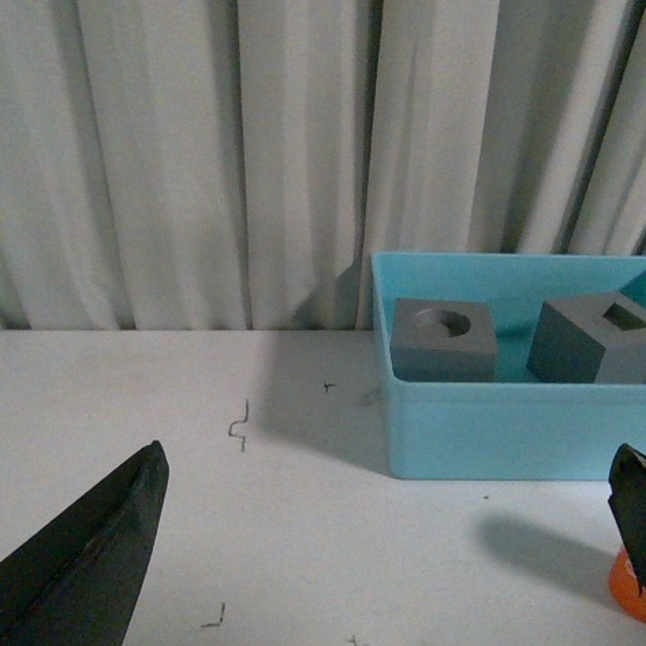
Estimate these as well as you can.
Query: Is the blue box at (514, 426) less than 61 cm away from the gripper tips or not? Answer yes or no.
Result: Yes
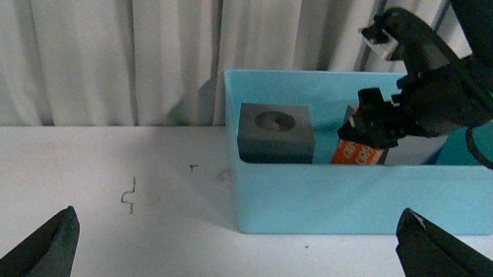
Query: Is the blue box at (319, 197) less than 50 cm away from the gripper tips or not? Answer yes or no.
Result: Yes
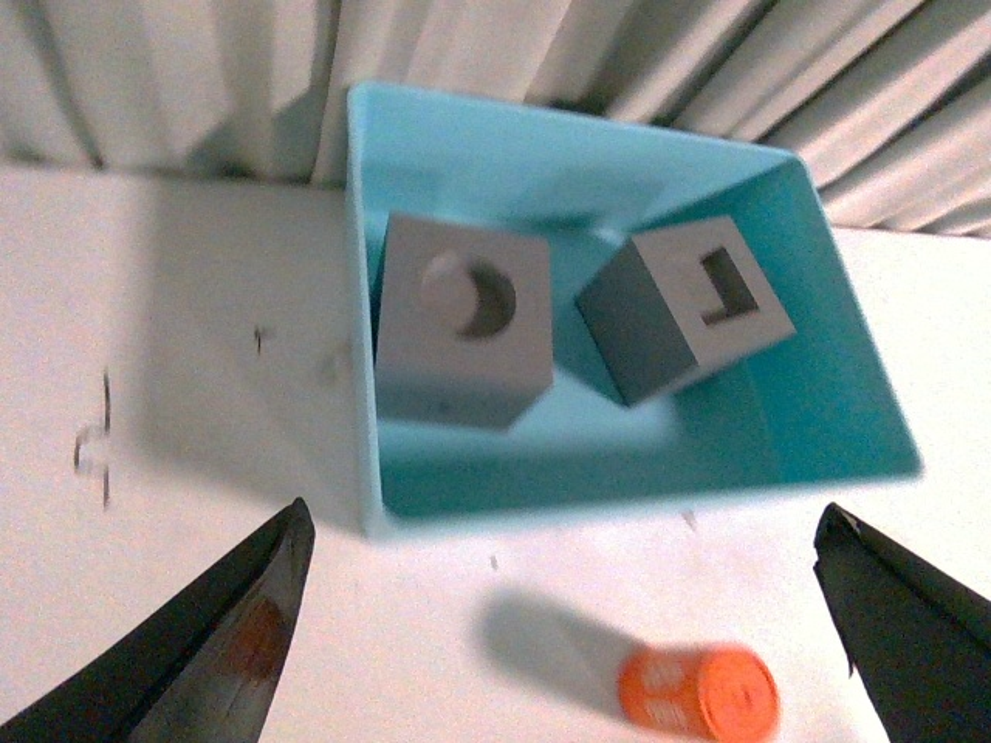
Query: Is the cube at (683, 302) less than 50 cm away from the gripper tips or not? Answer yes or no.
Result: Yes
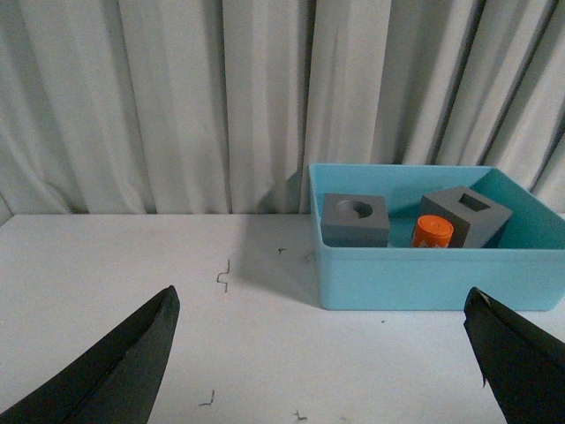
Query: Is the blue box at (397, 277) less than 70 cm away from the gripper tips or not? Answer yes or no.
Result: Yes
